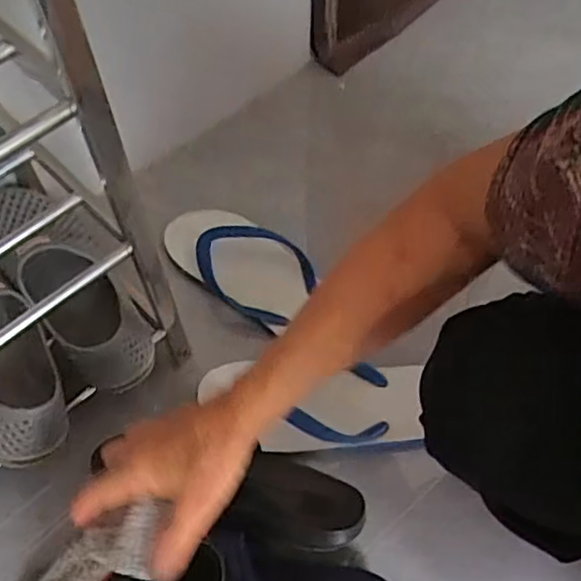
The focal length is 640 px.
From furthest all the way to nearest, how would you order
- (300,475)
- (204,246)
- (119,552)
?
(204,246) → (300,475) → (119,552)

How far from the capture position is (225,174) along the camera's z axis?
79.0 cm

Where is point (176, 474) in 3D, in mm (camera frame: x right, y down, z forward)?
(-71, 116, 399)

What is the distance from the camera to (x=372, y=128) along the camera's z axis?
2.689ft

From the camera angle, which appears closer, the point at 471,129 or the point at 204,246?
the point at 204,246

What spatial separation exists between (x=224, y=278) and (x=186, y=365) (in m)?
0.102

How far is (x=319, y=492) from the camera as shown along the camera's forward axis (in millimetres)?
563

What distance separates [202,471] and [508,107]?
69.3 centimetres

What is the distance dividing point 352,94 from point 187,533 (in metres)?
0.629

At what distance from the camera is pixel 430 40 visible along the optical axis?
0.926m

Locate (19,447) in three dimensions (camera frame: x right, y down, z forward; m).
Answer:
(-0.223, 0.129, 0.522)

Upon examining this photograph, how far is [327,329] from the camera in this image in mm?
381

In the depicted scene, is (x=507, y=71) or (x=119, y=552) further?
(x=507, y=71)

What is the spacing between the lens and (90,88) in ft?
1.217

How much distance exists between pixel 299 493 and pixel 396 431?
119 millimetres

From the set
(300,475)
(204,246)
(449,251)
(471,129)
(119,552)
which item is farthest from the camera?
(471,129)

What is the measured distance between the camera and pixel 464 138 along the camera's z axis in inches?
32.68

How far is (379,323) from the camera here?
38.7 centimetres

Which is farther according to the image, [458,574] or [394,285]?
[458,574]

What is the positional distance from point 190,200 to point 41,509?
0.390 metres

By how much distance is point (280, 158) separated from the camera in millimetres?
798

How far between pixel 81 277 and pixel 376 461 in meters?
0.326

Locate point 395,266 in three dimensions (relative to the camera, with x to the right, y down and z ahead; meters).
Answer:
(0.060, -0.013, 0.369)
